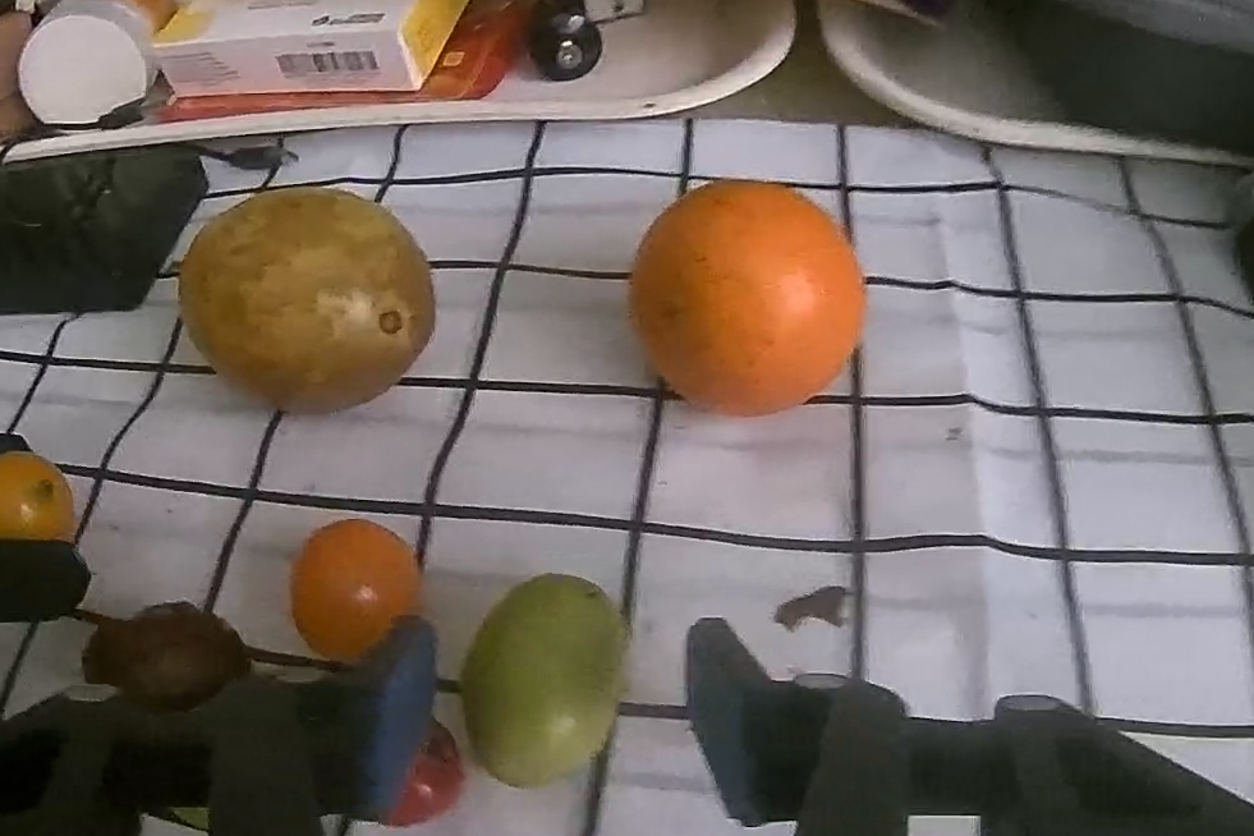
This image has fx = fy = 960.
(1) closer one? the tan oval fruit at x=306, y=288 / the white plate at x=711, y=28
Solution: tan oval fruit
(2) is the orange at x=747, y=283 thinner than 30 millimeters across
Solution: no
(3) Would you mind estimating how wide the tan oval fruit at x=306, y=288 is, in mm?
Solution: 55
